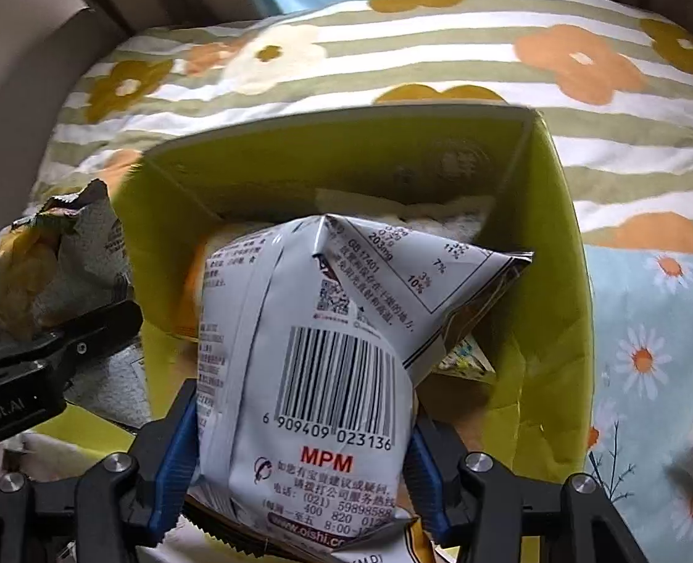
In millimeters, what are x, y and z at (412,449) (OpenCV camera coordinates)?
(18, 43, 90)

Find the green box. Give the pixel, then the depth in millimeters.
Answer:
[540, 254], 174 millimeters

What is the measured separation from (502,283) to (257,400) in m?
0.073

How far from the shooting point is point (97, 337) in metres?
0.133

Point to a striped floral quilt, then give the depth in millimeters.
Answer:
[479,57], 643 millimeters

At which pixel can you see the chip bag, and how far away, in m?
(47, 266), 0.119 m

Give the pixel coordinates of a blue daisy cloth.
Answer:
[664, 352]

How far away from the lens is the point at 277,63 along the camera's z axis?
2.611 feet

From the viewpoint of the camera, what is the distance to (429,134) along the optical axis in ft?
0.656

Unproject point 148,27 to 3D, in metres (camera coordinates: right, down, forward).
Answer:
(-0.703, -0.975, 1.050)

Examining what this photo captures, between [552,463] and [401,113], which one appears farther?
[401,113]

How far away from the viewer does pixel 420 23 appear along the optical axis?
28.89 inches

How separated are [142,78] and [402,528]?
48.22 inches

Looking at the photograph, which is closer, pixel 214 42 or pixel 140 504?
pixel 140 504

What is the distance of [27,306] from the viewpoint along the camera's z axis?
0.370 ft

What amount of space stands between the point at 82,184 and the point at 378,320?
92.7cm

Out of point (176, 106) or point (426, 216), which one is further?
point (176, 106)

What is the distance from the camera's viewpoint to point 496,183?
0.690ft

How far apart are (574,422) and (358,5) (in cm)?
106.6

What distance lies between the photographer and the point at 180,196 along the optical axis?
29.7 centimetres

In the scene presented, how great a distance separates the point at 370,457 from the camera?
82mm
